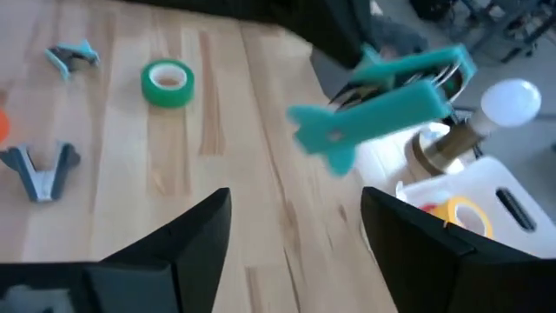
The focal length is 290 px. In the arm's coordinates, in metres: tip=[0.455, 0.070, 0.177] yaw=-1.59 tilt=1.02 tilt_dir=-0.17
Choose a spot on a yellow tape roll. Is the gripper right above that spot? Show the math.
Yellow tape roll: at (460, 212)
Where the gripper would land: (238, 297)
Error right in the picture ≈ 0.247 m
Error up in the picture ≈ 0.097 m
Picture right, in the arm's axes = (cos(yaw), sin(yaw)) = (cos(-1.59), sin(-1.59)) = (-0.019, -1.000)
Picture up, in the arm's axes = (-sin(yaw), cos(yaw)) = (1.000, -0.019)
Move = error right × picture right + error up × picture up = 0.247 × (-0.019, -1.000) + 0.097 × (1.000, -0.019) = (0.092, -0.249) m
Target = tip + move = (0.455, 0.070) + (0.092, -0.249) = (0.547, -0.179) m
Length of the move = √(0.092² + (-0.249)²) = 0.265 m
Lined up (within 0.02 m)? 0.265 ≥ 0.02, so no
